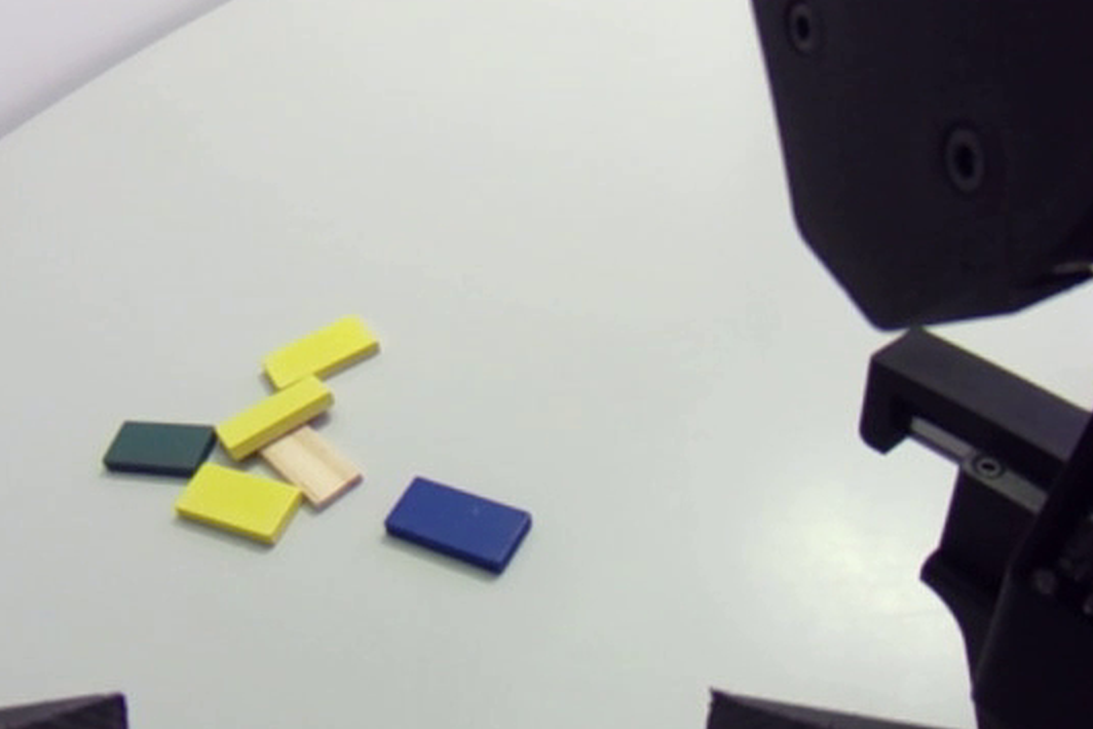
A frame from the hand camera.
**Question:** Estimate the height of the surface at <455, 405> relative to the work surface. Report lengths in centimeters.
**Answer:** Its height is 0.0 cm.

